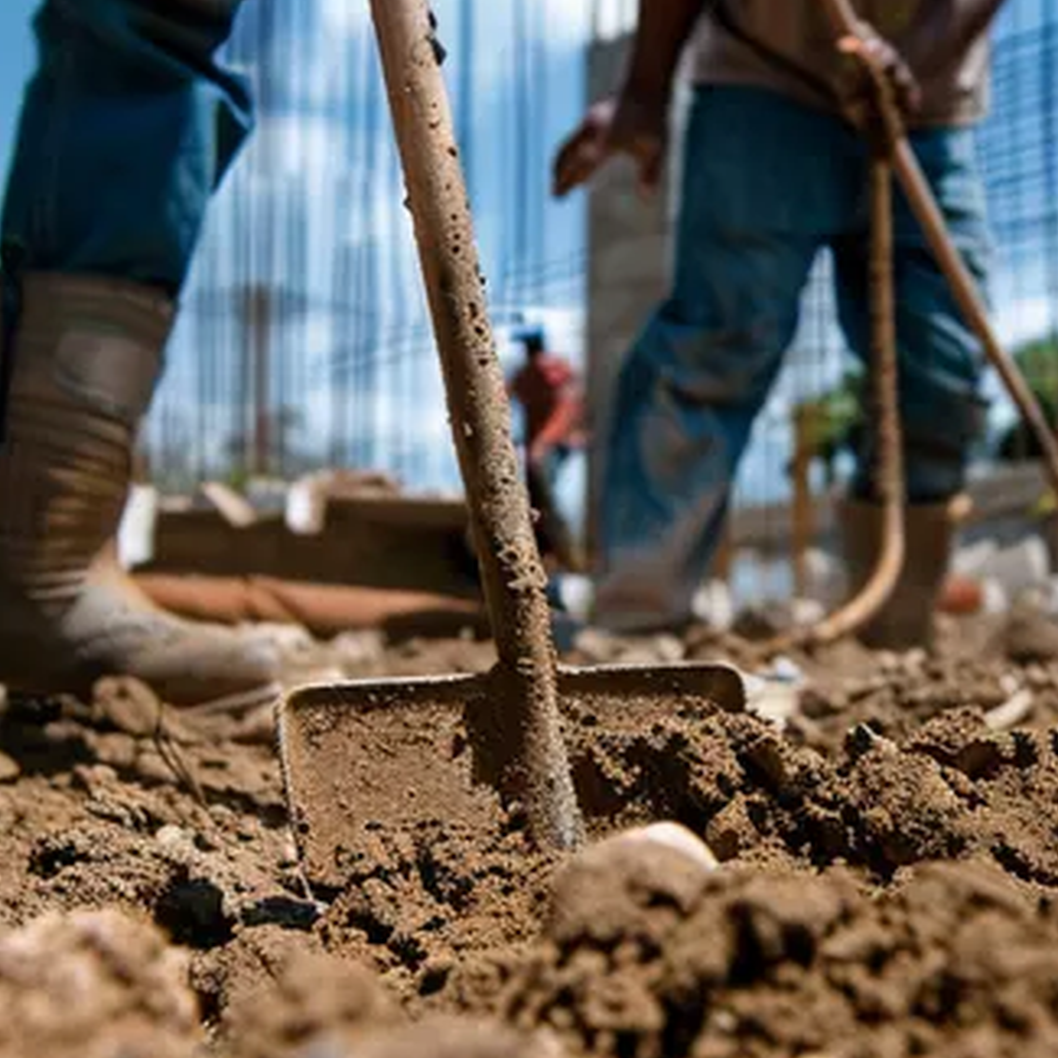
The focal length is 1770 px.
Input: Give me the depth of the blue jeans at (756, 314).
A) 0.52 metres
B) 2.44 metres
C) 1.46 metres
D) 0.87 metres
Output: B
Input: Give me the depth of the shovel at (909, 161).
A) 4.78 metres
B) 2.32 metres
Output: B
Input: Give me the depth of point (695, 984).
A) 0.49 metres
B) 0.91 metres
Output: B
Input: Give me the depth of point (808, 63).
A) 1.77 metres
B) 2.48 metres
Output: B
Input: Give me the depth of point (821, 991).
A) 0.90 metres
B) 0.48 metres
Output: A
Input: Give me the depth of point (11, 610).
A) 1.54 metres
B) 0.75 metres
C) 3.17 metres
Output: A
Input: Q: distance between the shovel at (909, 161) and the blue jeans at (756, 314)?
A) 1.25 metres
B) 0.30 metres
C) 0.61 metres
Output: B
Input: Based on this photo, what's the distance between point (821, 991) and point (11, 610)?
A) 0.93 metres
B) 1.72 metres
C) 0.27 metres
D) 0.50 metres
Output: A
